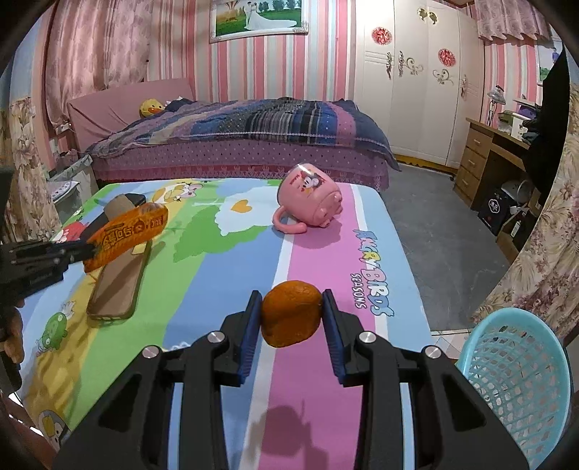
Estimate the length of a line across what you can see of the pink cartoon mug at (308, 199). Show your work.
True size ~ 9.9 cm
Edge pixels: (283, 233), (327, 175)
Size in pixels = sqrt((327 - 283)**2 + (233 - 175)**2) = 73 px
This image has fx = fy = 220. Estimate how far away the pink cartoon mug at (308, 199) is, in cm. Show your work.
Distance = focal length * true size / size in pixels = 220 * 9.9 / 73 = 29.8 cm
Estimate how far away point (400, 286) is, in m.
0.231
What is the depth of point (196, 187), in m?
0.401
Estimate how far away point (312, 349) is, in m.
0.178
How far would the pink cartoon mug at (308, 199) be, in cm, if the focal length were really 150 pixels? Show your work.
Distance = focal length * true size / size in pixels = 150 * 9.9 / 73 = 20.3 cm
